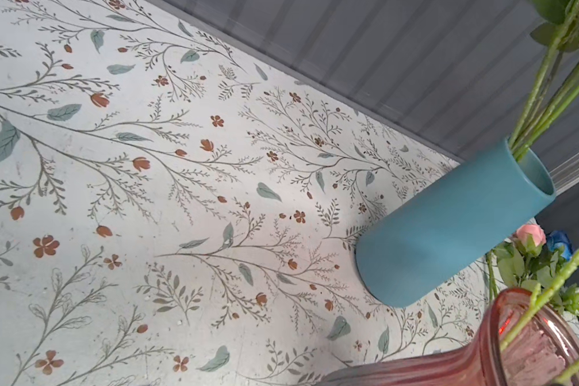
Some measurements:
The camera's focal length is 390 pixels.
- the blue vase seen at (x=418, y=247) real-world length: 8.7 in
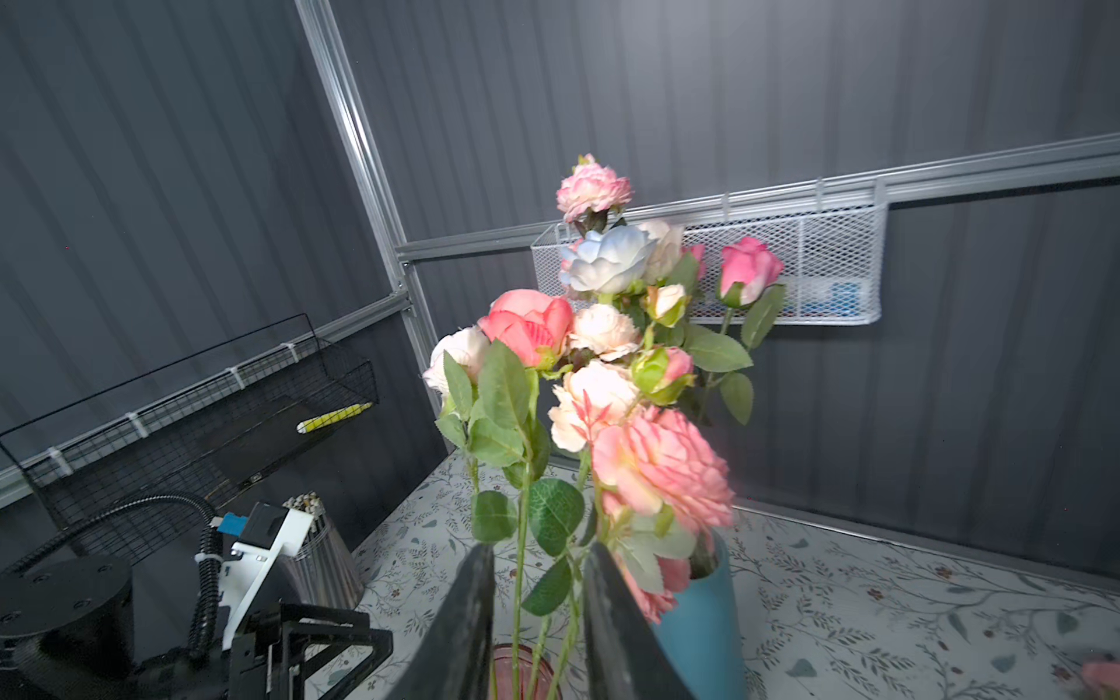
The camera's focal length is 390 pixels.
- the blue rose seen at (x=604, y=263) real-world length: 2.8 in
